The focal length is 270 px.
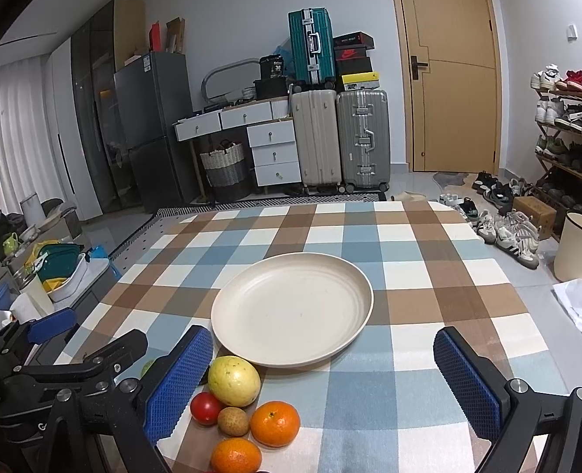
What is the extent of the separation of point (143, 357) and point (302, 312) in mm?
223

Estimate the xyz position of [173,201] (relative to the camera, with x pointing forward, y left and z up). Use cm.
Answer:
(229.5, 107.9, 32.6)

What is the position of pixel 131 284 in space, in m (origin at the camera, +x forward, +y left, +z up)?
(0.453, 0.316, -0.086)

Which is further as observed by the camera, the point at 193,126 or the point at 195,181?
the point at 195,181

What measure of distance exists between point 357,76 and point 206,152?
1386mm

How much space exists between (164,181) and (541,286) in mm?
2727

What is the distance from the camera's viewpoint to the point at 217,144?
88.52 inches

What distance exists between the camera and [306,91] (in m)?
1.679

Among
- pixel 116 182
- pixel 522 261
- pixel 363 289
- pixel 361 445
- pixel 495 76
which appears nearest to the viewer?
pixel 361 445

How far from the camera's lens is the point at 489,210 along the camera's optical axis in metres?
1.384

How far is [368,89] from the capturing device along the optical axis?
1653mm

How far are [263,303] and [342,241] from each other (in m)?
0.191

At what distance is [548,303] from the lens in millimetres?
674

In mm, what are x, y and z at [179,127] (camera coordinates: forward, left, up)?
(1934, 928, 892)

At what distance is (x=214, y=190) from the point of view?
220.7 cm

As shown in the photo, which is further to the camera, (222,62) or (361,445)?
(222,62)

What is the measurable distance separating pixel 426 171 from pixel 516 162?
2.967ft

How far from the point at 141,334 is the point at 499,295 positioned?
0.398m

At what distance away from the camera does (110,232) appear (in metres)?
2.307

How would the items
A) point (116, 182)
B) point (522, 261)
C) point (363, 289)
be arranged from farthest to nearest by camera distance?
point (116, 182), point (522, 261), point (363, 289)

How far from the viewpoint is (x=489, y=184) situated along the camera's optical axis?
1.629 meters

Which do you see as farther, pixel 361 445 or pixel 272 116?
pixel 272 116

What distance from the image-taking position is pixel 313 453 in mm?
168
